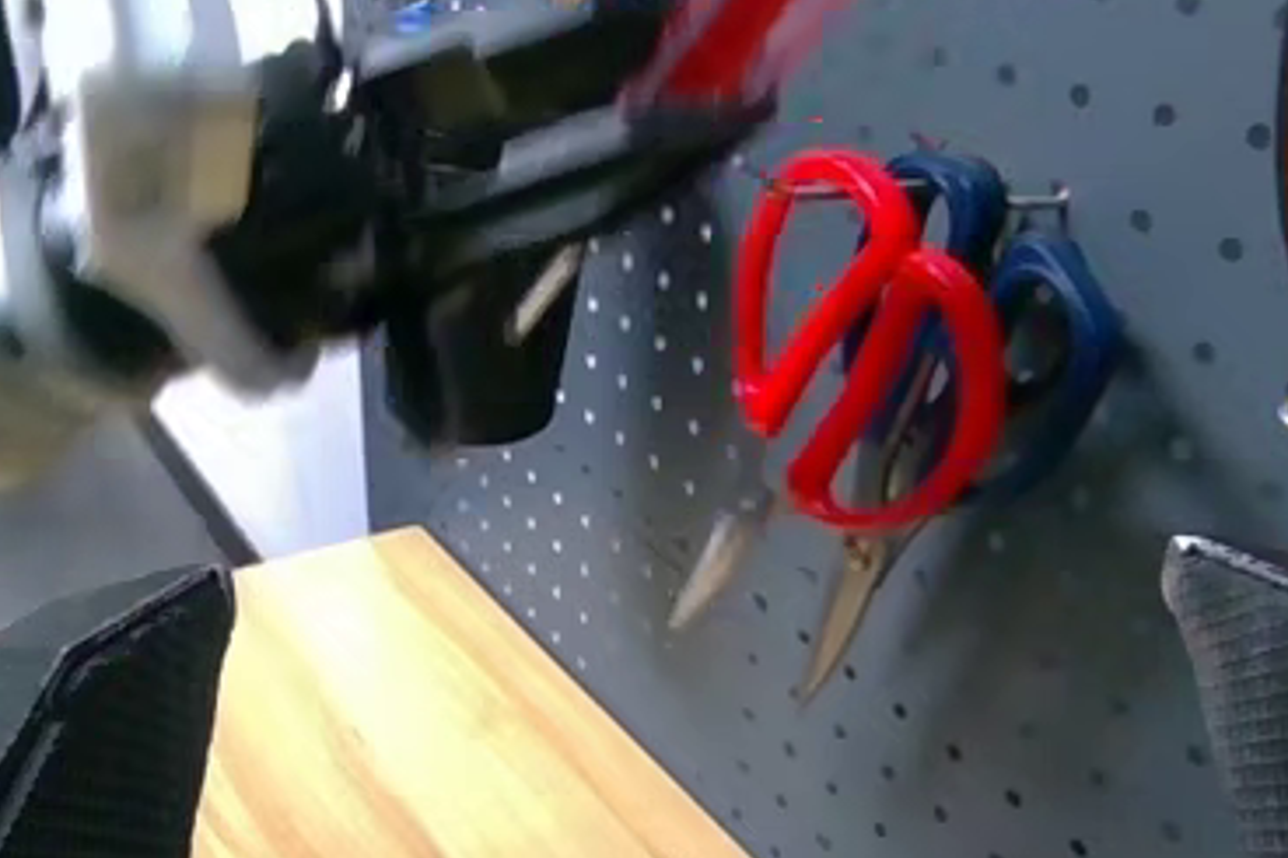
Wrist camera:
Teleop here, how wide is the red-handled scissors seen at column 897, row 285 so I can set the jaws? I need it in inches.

2.6 inches

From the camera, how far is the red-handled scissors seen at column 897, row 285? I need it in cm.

31.6 centimeters

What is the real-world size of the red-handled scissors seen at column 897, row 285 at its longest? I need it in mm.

93 millimeters

